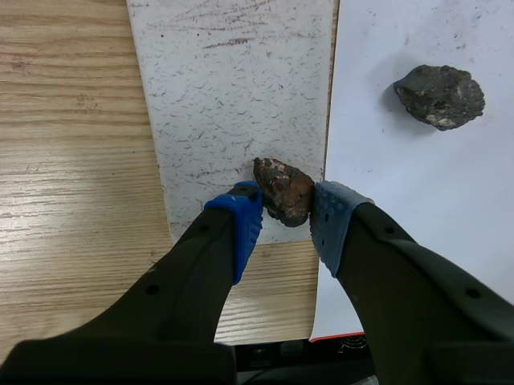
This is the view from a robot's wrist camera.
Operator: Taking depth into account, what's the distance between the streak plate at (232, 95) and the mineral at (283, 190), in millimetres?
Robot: 42 millimetres
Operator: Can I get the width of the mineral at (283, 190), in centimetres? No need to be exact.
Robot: 2 centimetres
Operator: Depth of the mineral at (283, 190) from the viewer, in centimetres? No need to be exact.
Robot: 13 centimetres
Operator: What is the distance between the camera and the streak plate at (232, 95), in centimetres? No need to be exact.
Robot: 10 centimetres
